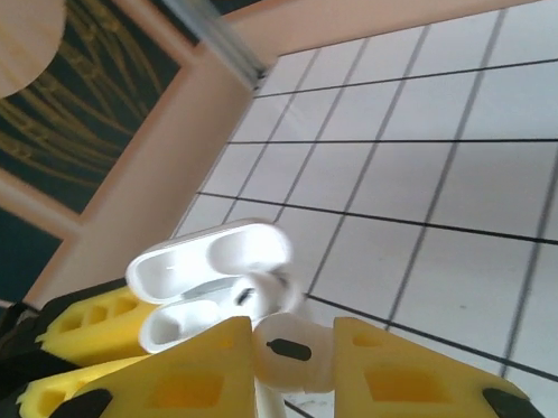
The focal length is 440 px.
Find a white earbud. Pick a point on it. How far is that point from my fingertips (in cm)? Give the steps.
Where the fingertips would meet: at (295, 343), depth ≈ 9.3 cm
White earbud: at (291, 346), depth ≈ 9.0 cm
Ahead = object depth - fingertip depth = 9.0 - 9.3 = -0.3 cm
Right of the fingertips ≈ -0.1 cm
Down from the fingertips ≈ -0.1 cm
Total distance = sqrt(ahead^2 + right^2 + down^2) = sqrt((-0.3)^2 + (-0.1)^2 + (-0.1)^2) = 0.3 cm
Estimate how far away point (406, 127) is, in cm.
51.7
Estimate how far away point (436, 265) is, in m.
0.395
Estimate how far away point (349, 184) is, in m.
0.521
